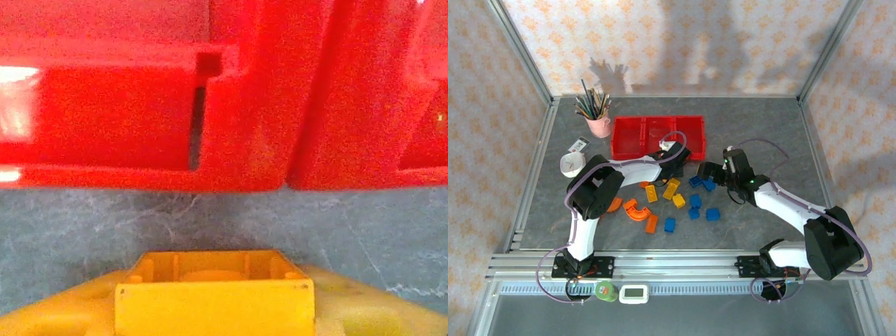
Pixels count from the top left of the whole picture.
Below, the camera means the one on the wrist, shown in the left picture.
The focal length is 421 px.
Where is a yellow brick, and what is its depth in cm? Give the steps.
Location: (215, 320)
Edges: (113, 319), (315, 319)
Apparent size = 315 − 113 = 202 px
True size ≈ 3.2 cm
Depth = focal length × true size ÷ apparent size = 421 × 3.2 ÷ 202 = 6.7 cm
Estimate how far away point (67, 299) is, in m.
0.076
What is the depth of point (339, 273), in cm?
10.1
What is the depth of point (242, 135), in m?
0.060
